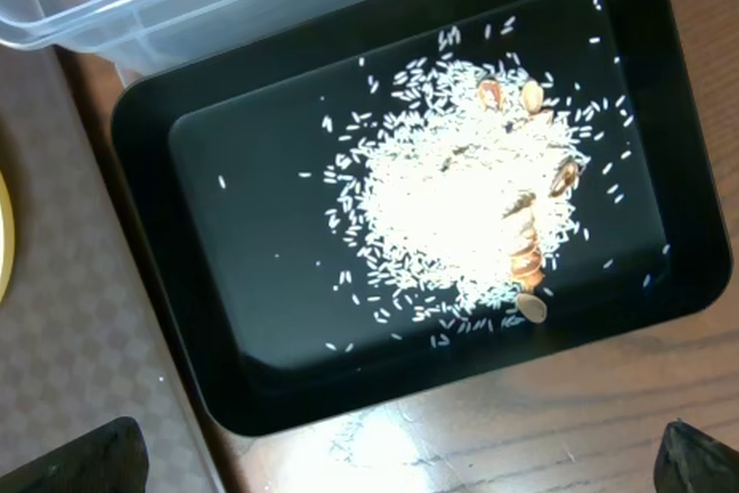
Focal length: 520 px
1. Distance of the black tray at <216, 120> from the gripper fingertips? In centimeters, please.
24.9 centimeters
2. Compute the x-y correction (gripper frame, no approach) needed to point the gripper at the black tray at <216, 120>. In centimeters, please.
left 10.1 centimeters; up 3.1 centimeters
